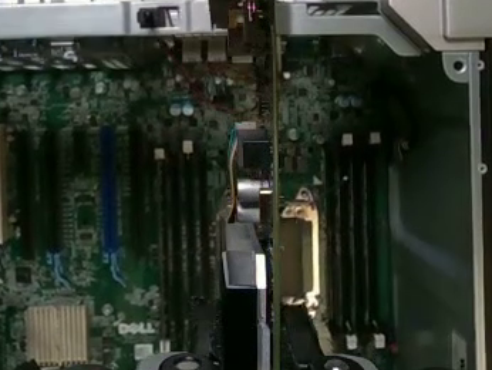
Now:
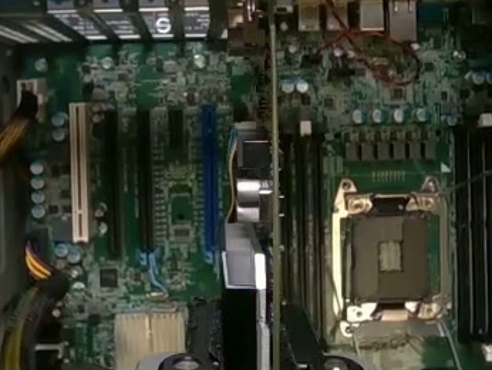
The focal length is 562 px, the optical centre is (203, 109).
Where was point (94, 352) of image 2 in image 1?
[11, 339]
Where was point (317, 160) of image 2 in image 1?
[202, 174]
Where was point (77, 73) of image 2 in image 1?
out of view
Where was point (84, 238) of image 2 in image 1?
out of view
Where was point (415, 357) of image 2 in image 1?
hidden
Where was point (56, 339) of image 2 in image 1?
out of view
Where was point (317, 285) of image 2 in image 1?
[203, 282]
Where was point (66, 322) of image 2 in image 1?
out of view
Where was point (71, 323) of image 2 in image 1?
out of view
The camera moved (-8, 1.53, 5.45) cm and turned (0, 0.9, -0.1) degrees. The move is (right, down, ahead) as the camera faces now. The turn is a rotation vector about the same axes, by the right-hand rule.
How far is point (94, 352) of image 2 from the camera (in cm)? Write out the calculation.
Same point in image 1: (11, 339)
Lens distortion: small
Without the rotation = (11, 339) rotated by (0, -0.9, 0.1) degrees = (1, 340)
Disparity in x = 1 - 94 = -93 px
Pixels from centre = 1 - 203 = -202 px
Depth = (focal length · move right - pixels from centre · move ahead) / disparity = (562 · (-8) - (-202) · 5.45) / (-93) = (-4496 - (-1100.9)) / (-93) = -3395.1 / (-93) = 36.5 cm
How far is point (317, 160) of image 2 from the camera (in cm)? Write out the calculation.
Same point in image 1: (202, 174)
Lens distortion: small
Without the rotation = (202, 174) rotated by (0, -0.9, 0.1) degrees = (193, 174)
Disparity in x = 193 - 317 = -124 px
Pixels from centre = 193 - 203 = -10 px
Depth = (focal length · move right - pixels from centre · move ahead) / disparity = (562 · (-8) - (-10) · 5.45) / (-124) = (-4496 - (-54.5)) / (-124) = -4441.5 / (-124) = 35.8 cm
